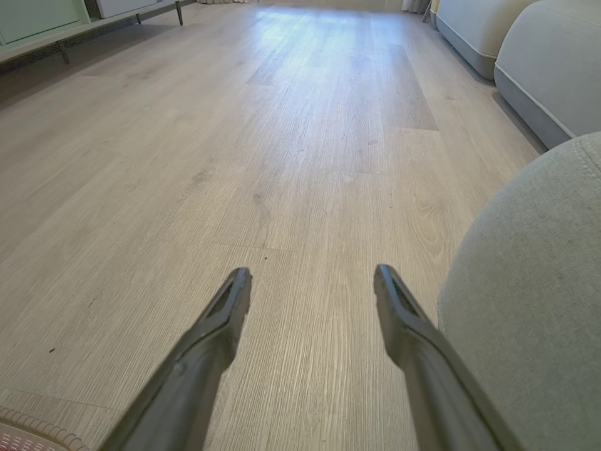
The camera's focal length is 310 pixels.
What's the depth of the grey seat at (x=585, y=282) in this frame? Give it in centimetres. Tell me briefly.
Close to 17.3 centimetres.
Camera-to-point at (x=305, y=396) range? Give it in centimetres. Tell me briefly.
41.6 centimetres.
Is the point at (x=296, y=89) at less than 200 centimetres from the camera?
yes
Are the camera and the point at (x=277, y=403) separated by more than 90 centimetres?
no
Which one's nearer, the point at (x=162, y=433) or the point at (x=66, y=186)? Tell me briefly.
That's the point at (x=162, y=433).
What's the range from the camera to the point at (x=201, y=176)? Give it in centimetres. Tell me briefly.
The camera is 80.6 centimetres from the point at (x=201, y=176).
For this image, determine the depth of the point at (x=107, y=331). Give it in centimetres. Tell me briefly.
The camera is 48.9 centimetres from the point at (x=107, y=331).
